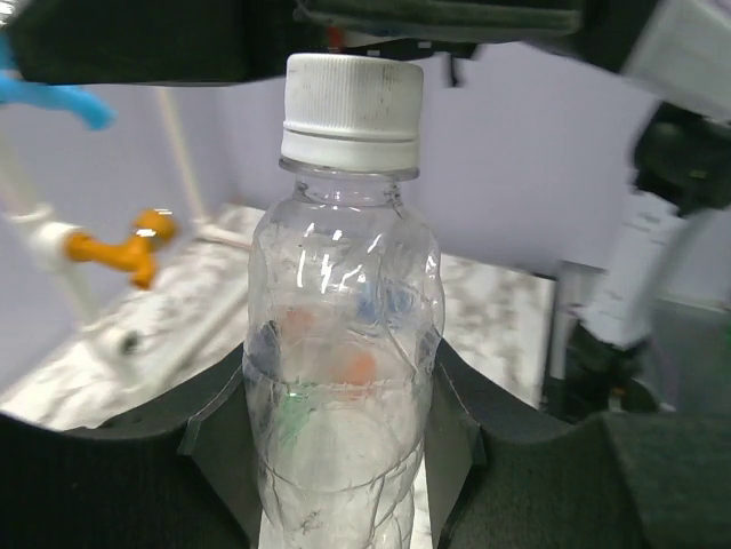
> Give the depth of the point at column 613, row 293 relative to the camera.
50.4 cm.
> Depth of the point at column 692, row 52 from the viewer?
27.1 cm.
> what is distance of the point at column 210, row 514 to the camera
8.0 cm.
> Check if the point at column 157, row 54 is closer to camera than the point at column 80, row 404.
Yes.
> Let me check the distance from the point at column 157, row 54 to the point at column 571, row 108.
72.0 cm.
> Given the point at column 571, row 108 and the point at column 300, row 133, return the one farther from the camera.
The point at column 571, row 108.
